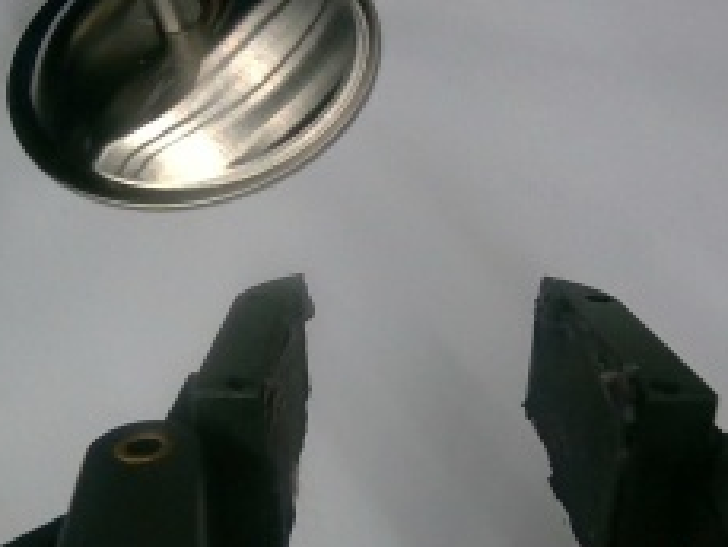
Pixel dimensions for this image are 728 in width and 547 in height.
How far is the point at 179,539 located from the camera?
0.188ft

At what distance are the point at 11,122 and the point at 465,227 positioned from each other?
17.8 cm

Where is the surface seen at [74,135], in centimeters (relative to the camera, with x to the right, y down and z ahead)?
(-10.9, -5.2, 25.9)

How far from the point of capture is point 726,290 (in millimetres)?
216

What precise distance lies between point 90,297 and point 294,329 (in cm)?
16.0

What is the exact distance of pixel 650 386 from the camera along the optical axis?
0.240ft

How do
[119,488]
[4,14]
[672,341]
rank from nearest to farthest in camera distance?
[119,488] → [672,341] → [4,14]

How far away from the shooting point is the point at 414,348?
213mm

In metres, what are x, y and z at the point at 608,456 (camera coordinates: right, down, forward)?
(0.027, 0.020, 0.077)

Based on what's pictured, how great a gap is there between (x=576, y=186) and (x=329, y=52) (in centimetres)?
10.7

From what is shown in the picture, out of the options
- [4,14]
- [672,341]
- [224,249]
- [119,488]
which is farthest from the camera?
[4,14]

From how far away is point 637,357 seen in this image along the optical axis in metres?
0.08

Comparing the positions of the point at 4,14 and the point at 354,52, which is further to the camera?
the point at 4,14

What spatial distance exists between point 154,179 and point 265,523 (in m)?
0.19

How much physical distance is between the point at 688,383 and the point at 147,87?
0.24m

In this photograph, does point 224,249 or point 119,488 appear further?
point 224,249

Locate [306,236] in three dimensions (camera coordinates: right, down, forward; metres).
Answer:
(-0.019, -0.012, 0.235)

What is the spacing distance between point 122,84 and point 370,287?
131 mm

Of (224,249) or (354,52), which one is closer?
(224,249)

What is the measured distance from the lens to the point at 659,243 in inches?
8.88

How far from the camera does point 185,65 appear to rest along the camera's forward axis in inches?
10.64

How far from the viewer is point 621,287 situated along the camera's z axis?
0.718 feet

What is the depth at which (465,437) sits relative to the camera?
20.0 cm
